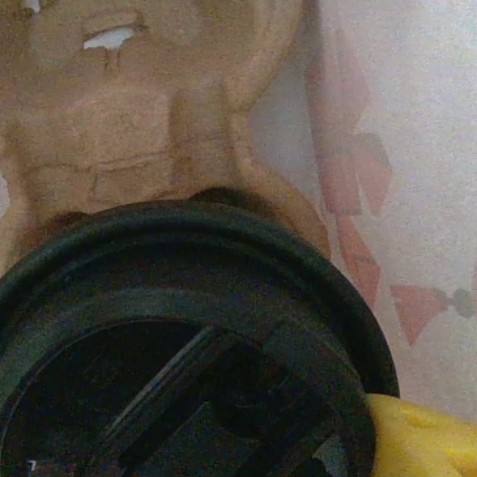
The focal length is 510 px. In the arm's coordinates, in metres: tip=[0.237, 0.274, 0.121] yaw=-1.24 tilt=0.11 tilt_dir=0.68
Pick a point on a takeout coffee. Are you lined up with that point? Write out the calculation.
Takeout coffee: at (169, 407)
Spot straight below the gripper: (169, 429)
Offset right in the picture ≈ 0.000 m
Offset up in the picture ≈ 0.013 m
Picture right, in the arm's axes = (cos(yaw), sin(yaw)) = (cos(-1.24), sin(-1.24)) = (0.325, -0.946)
Picture up, in the arm's axes = (-sin(yaw), cos(yaw)) = (0.946, 0.325)
Move = offset right × picture right + offset up × picture up = 0.000 × (0.325, -0.946) + 0.013 × (0.946, 0.325) = (0.012, 0.004) m
Goal = tip + move = (0.237, 0.274) + (0.012, 0.004) = (0.249, 0.278) m
Length of the move = √(0.012² + 0.004²) = 0.013 m
Lined up (within 0.02 m)? 0.013 < 0.02, so yes
